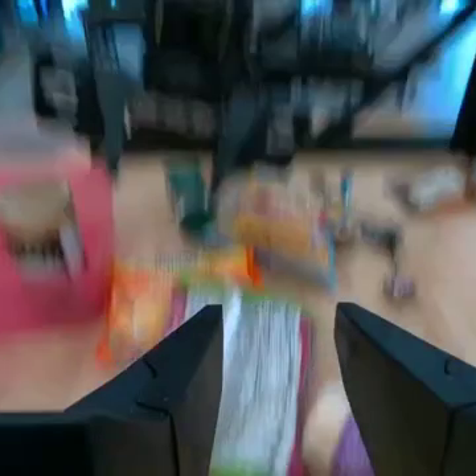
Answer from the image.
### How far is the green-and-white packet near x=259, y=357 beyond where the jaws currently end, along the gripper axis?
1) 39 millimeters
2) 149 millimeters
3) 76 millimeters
2

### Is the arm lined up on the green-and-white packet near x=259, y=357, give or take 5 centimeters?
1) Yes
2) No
2

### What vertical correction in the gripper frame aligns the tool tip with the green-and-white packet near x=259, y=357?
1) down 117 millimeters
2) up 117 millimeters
1

